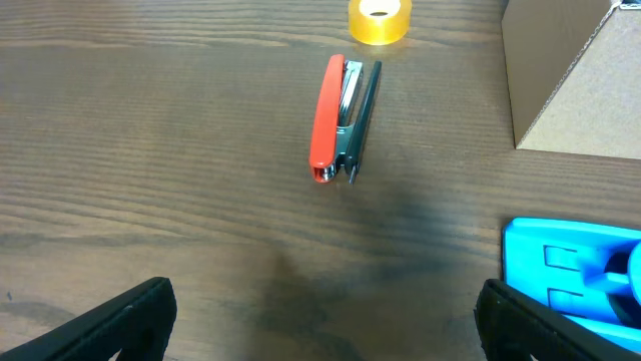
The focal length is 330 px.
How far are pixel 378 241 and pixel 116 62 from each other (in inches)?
11.39

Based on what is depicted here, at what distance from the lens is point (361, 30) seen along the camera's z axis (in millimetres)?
271

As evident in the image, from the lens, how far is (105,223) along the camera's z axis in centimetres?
21.5

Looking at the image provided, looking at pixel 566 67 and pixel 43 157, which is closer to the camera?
pixel 566 67

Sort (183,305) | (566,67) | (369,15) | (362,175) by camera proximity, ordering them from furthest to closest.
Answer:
(369,15)
(362,175)
(183,305)
(566,67)

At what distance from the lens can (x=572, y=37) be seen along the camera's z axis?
15.0cm

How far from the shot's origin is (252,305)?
0.179 metres

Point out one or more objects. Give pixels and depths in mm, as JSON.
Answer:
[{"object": "yellow tape roll", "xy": [381, 18], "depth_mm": 256}, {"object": "red stapler", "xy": [336, 118], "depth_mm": 207}]

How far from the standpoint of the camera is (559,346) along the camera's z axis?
0.213 feet

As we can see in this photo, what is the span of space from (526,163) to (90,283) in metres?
0.279

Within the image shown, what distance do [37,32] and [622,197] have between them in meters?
0.526

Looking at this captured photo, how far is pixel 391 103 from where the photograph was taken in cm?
24.0

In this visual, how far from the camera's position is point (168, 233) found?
206 millimetres

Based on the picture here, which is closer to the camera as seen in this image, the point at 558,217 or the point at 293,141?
the point at 558,217

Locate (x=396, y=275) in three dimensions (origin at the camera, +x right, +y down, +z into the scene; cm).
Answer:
(4.0, 5.2, 17.9)

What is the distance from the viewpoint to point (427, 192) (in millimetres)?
202

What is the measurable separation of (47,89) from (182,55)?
0.125 meters

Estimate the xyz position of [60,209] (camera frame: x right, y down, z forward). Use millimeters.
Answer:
(-183, 19, 224)
